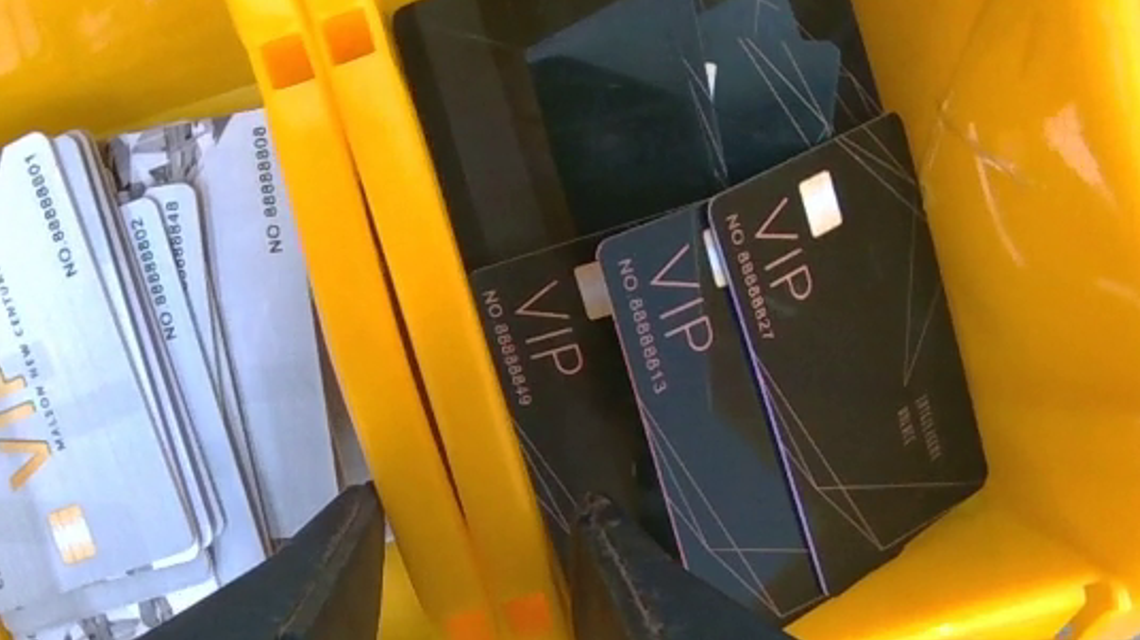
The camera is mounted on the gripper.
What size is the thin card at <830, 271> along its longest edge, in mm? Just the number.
74

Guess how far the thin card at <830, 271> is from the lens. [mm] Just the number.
171

